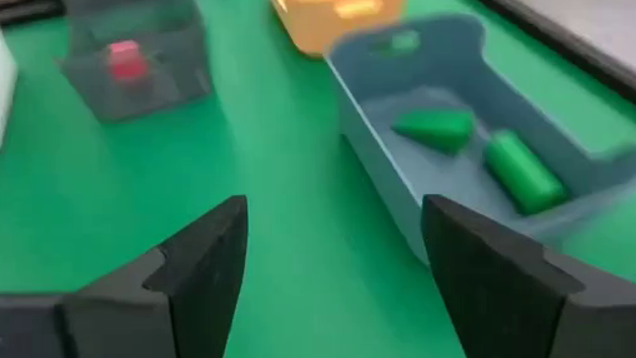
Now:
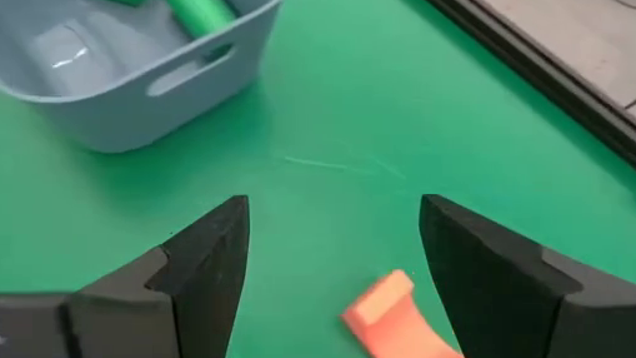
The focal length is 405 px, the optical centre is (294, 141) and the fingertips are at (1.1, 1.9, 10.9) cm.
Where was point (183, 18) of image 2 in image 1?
[502, 173]
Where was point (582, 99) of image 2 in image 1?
out of view
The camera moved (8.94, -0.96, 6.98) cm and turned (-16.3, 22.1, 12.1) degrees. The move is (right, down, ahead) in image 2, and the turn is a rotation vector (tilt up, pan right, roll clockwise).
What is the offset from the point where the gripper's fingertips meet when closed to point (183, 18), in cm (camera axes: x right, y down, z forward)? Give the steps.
Match in image 1: (502, 173)
Lens distortion: small
Corrected for the turn = (502, 173) rotated by (16.3, -22.1, -12.1) degrees = (323, 33)
Disparity in x = 323 - 183 = 140 px
Pixels from centre = 323 - 294 = 29 px
Depth = (focal length × move right - pixels from centre × move ahead) / disparity = (405 × 8.94 - 29 × 6.98) / 140 = (3620.7 - 202.42) / 140 = 3418.28 / 140 = 24.4 cm
Right of the camera = (x - centre x) × depth / focal length = (183 - 294) × 24.4 / 405 = -6.7 cm
Down from the camera = (y - centre y) × depth / focal length = (18 - 141) × 24.4 / 405 = -7.4 cm
Offset = (right, down, depth) - fingertips = (-6.7, -7.4, 24.4) - (1.1, 1.9, 10.9) = (-7.8, -9.3, 13.5) cm
Between the fingers? no
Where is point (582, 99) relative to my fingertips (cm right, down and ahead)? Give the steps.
Match in image 1: out of view, so can't triangulate
Depth ≈ 26.6 cm
Right of the camera ≈ 19.2 cm
Down from the camera ≈ -2.8 cm
Offset = (right, down, depth) - fingertips = (19.2, -2.8, 26.6) - (1.1, 1.9, 10.9) = (18.1, -4.7, 15.7) cm
Between the fingers? no
